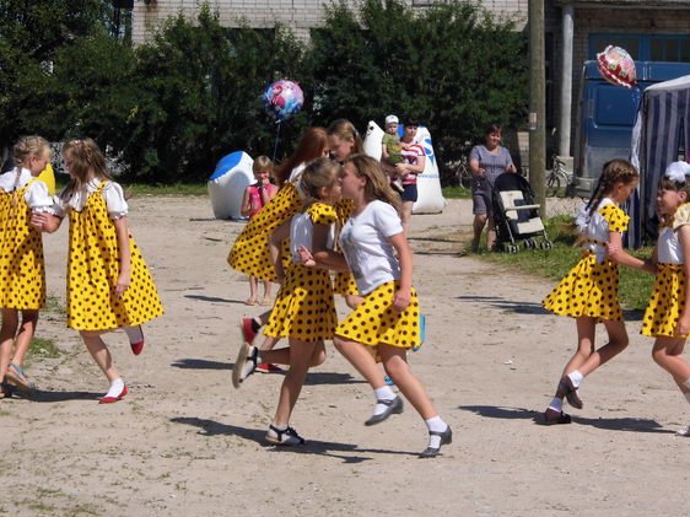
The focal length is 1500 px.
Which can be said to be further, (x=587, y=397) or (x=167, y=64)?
(x=167, y=64)

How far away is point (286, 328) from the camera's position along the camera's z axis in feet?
26.0

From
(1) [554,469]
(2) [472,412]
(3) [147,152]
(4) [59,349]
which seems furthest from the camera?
(3) [147,152]

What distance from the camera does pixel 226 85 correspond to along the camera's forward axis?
31.8 meters

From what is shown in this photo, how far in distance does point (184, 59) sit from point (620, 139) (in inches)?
399

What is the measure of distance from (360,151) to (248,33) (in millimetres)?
23405

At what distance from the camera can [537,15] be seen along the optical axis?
1996 centimetres

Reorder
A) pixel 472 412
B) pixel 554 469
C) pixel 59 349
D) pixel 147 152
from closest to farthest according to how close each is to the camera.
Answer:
pixel 554 469 → pixel 472 412 → pixel 59 349 → pixel 147 152

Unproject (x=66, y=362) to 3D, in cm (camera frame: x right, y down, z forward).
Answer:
(-194, 73, 1057)

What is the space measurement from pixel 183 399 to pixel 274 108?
1471cm

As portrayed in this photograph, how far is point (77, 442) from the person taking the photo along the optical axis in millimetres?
8065

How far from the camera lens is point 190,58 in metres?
31.8

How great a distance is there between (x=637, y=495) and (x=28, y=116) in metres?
30.6

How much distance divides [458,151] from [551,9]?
4.30 metres

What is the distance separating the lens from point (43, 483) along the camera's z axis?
7.16 meters

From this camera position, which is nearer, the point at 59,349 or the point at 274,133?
the point at 59,349

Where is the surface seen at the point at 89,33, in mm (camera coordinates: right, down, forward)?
(-6778, -5950, 40258)

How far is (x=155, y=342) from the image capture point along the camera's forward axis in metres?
11.5

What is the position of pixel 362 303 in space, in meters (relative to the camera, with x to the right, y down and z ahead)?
(0.09, 0.23, 7.65)

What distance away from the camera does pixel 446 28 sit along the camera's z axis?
103 feet

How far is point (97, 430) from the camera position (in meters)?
8.39

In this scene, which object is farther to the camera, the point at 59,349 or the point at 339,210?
the point at 59,349

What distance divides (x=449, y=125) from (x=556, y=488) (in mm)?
24367
